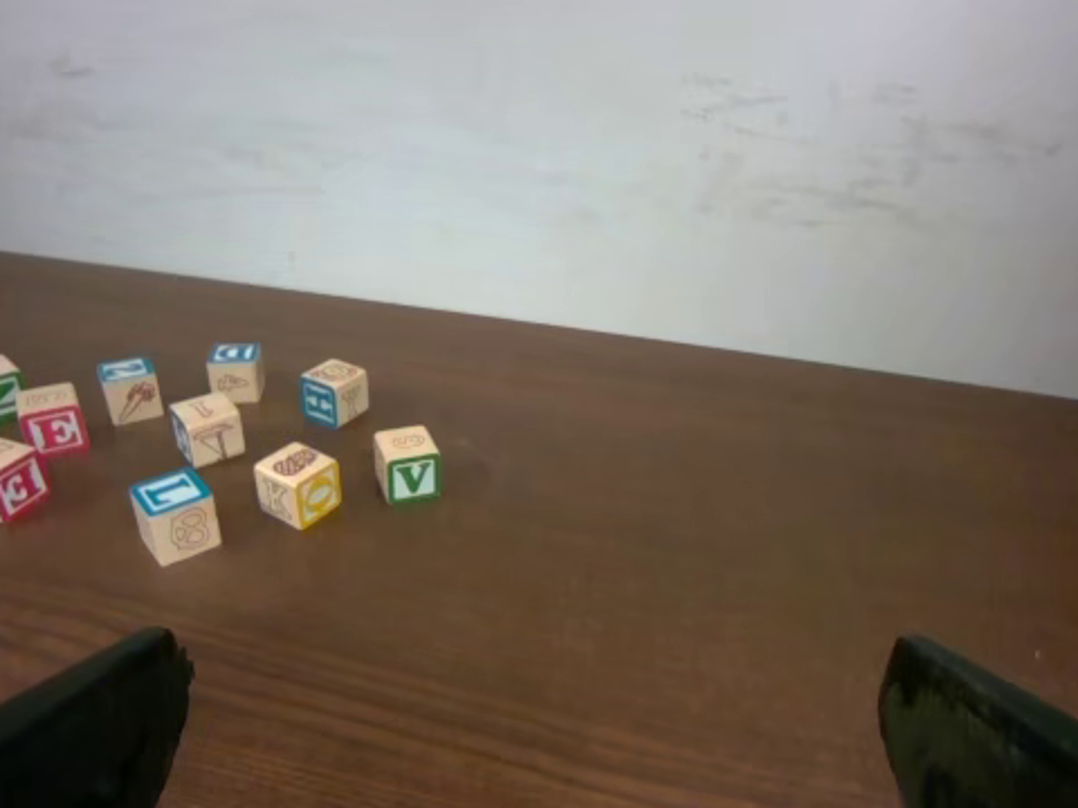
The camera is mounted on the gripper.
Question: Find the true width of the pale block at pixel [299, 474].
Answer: 4.5 cm

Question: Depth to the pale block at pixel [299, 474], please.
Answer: 37.1 cm

